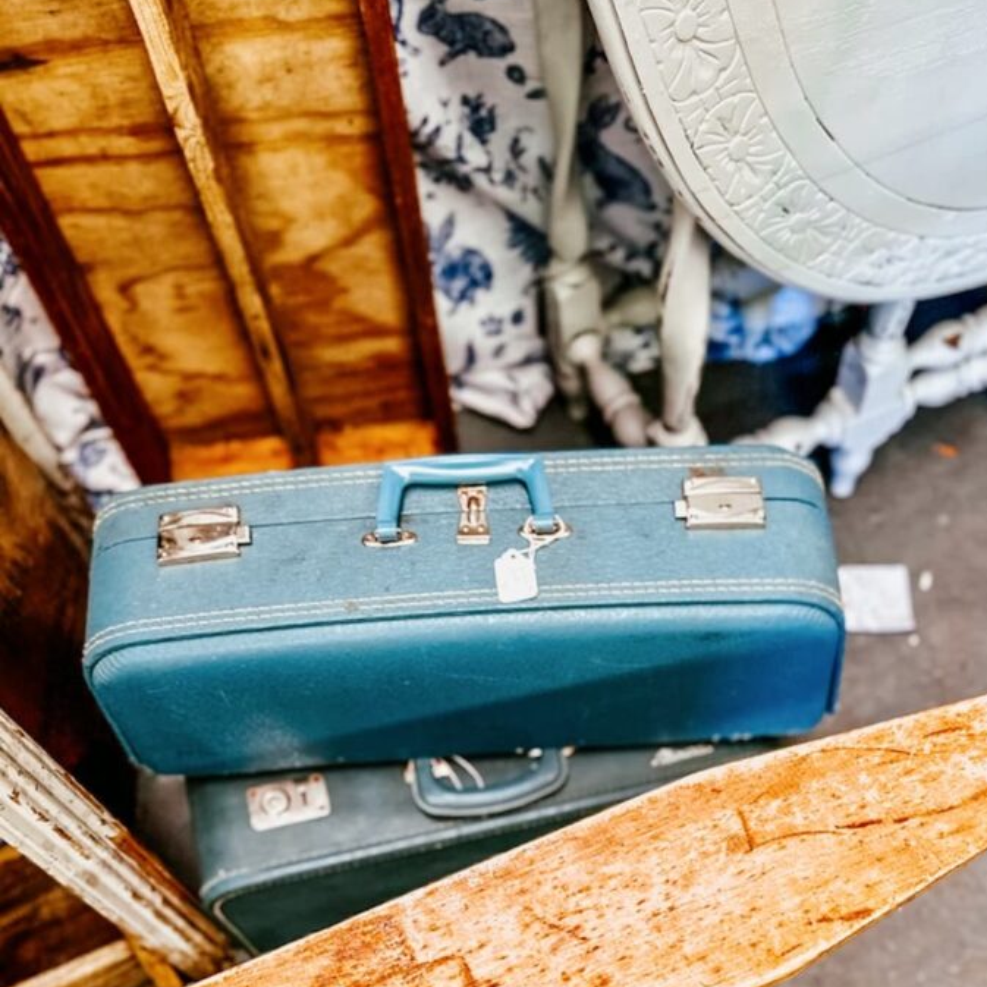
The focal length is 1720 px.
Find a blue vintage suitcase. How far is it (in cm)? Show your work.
Pixel: (462, 609)
Endpoints: (90, 632), (835, 585)
Apparent size = sqrt((835 - 90)^2 + (632 - 585)^2) = 746 px
Real size ≈ 52.0 cm
Distance = focal length * real size / apparent size = 1720 * 52.0 / 746 = 119.9 cm
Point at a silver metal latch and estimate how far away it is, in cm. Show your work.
Pixel: (200, 536)
Endpoints: (157, 543), (250, 527)
Apparent size = sqrt((250 - 157)^2 + (543 - 527)^2) = 94 px
Real size ≈ 6.5 cm
Distance = focal length * real size / apparent size = 1720 * 6.5 / 94 = 118.9 cm
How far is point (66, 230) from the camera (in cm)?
134.3
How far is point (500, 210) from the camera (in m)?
1.577
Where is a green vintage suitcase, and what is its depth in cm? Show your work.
Pixel: (399, 827)
Endpoints: (201, 871), (773, 745)
Apparent size = sqrt((773 - 201)^2 + (871 - 745)^2) = 586 px
Real size ≈ 44.0 cm
Distance = focal length * real size / apparent size = 1720 * 44.0 / 586 = 129.1 cm
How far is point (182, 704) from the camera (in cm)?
120.2
